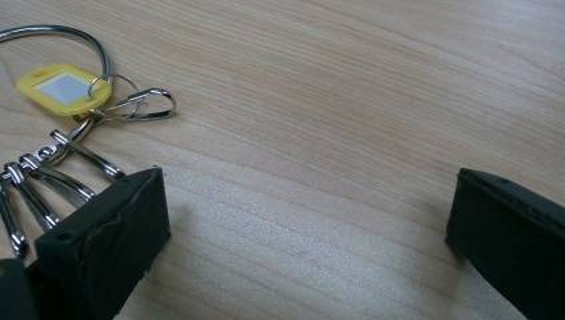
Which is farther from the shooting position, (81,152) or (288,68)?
(288,68)

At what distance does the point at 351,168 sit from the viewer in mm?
107

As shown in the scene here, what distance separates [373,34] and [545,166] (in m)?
0.088

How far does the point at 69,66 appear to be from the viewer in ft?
0.408

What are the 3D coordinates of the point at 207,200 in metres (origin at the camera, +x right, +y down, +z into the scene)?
(-0.026, 0.014, 0.101)

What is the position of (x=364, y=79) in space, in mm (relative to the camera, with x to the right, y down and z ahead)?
(36, -35, 125)

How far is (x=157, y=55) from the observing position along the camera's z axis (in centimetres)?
13.1

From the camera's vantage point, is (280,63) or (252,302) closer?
(252,302)

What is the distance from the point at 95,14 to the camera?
5.64 inches

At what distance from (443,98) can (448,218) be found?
0.052 m

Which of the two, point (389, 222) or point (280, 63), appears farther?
point (280, 63)

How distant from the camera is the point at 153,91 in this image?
120mm

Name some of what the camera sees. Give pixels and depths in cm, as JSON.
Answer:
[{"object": "yellow tag", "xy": [64, 87], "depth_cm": 11.6}]

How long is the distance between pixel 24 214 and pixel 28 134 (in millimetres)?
34

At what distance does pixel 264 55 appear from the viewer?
13.1 centimetres

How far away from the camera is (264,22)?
0.141 meters

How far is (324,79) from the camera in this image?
12.5cm
